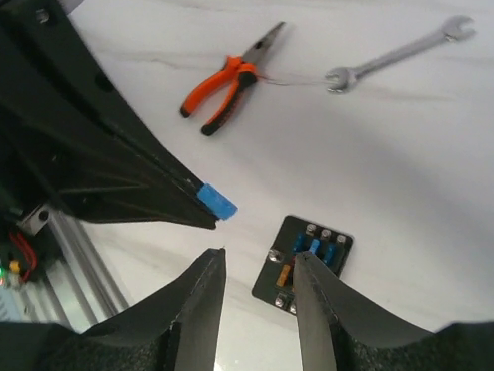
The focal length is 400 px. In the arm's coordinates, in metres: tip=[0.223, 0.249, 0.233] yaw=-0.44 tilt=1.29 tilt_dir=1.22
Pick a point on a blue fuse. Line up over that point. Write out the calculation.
Blue fuse: at (331, 250)
Going straight down, the gripper lands at: (336, 324)
Offset right in the image ≈ 0.003 m
Offset up in the image ≈ 0.060 m
Image right, in the arm's axes = (cos(yaw), sin(yaw)) = (cos(-0.44), sin(-0.44)) = (0.905, -0.426)
Image up, in the arm's axes = (-sin(yaw), cos(yaw)) = (0.426, 0.905)
Move = offset right × image right + offset up × image up = 0.003 × (0.905, -0.426) + 0.060 × (0.426, 0.905) = (0.028, 0.053) m
Target = tip + move = (0.223, 0.249) + (0.028, 0.053) = (0.251, 0.302) m
Length of the move = √(0.028² + 0.053²) = 0.060 m
Lined up before moving (within 0.02 m)? 0.060 ≥ 0.02, so no
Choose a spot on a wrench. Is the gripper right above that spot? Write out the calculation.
Wrench: at (342, 77)
Going straight down, the gripper lands at: (336, 324)
Offset right in the image ≈ 0.025 m
Offset up in the image ≈ 0.259 m
Image right, in the arm's axes = (cos(yaw), sin(yaw)) = (cos(-0.44), sin(-0.44)) = (0.905, -0.426)
Image up, in the arm's axes = (-sin(yaw), cos(yaw)) = (0.426, 0.905)
Move = offset right × image right + offset up × image up = 0.025 × (0.905, -0.426) + 0.259 × (0.426, 0.905) = (0.133, 0.224) m
Target = tip + move = (0.223, 0.249) + (0.133, 0.224) = (0.356, 0.473) m
Length of the move = √(0.133² + 0.224²) = 0.261 m
Lined up (within 0.02 m)? 0.261 ≥ 0.02, so no
